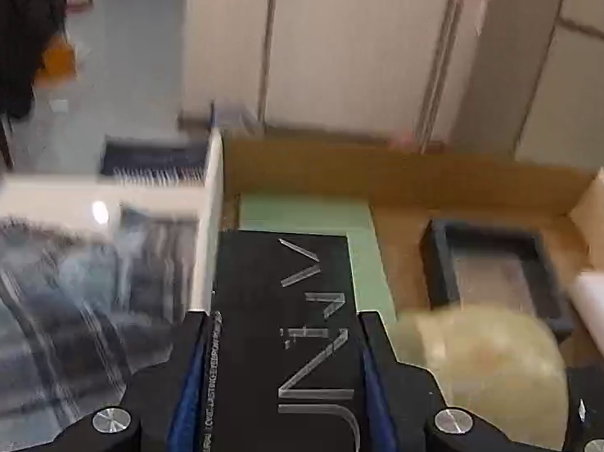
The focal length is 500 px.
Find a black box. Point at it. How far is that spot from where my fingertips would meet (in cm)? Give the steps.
Where the fingertips would meet: at (281, 326), depth ≈ 13.1 cm
Black box: at (285, 376), depth ≈ 9.8 cm
Ahead = object depth - fingertip depth = 9.8 - 13.1 = -3.3 cm
Right of the fingertips ≈ 0.1 cm
Down from the fingertips ≈ 0.2 cm
Straight-line distance = sqrt(ahead^2 + right^2 + down^2) = sqrt((-3.3)^2 + 0.1^2 + 0.2^2) = 3.3 cm
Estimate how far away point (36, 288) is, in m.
0.180
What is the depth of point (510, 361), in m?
0.127
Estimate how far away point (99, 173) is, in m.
1.481
